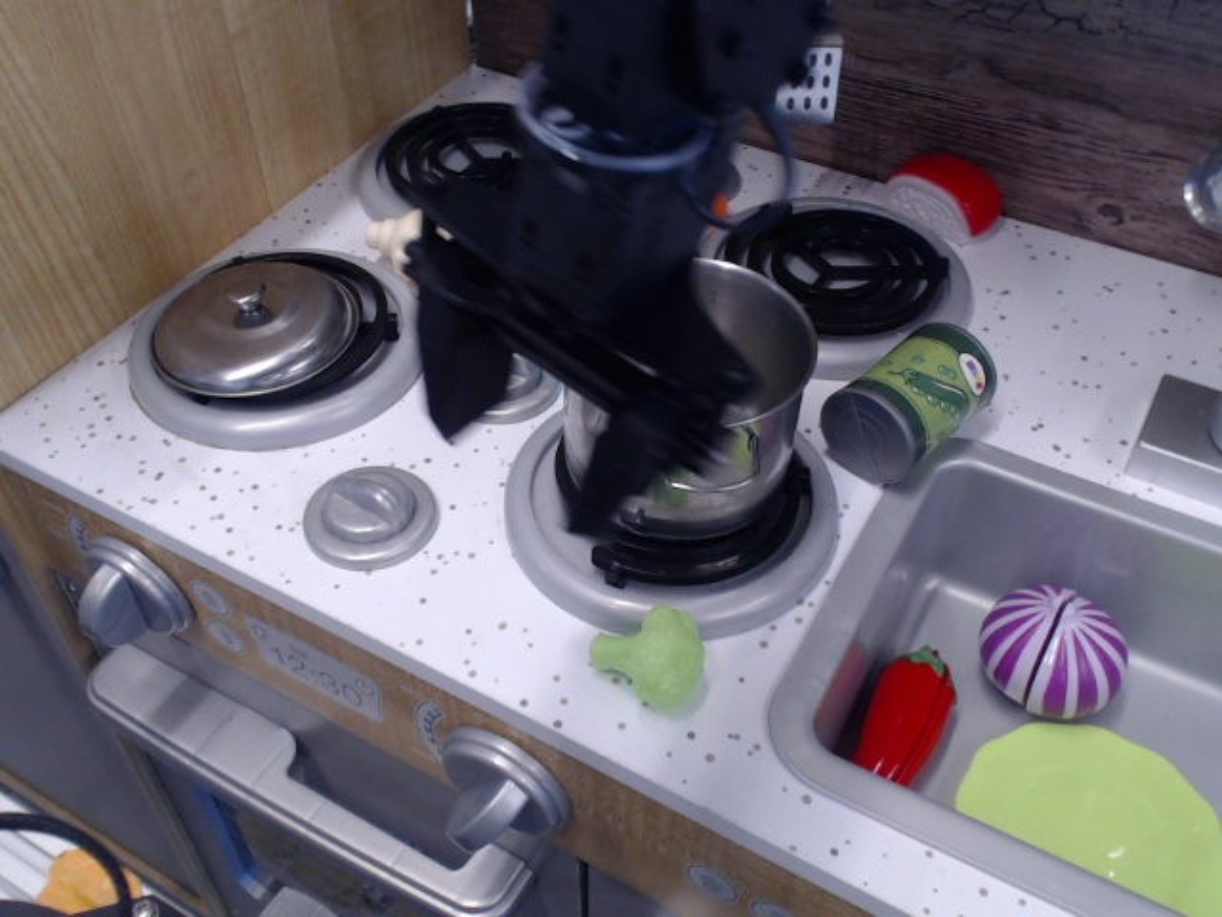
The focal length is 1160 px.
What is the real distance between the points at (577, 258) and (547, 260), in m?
0.009
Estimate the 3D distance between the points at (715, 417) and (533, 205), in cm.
6.3
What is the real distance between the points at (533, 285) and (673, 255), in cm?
3.6
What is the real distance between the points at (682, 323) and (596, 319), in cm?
2.1
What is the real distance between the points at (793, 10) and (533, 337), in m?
0.100
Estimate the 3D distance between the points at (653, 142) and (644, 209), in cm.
1.9
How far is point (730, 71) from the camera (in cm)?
22.3
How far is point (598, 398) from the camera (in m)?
0.283
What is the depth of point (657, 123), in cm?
23.1
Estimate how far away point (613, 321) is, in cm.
26.4
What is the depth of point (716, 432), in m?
0.270
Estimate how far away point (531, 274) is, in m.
0.265
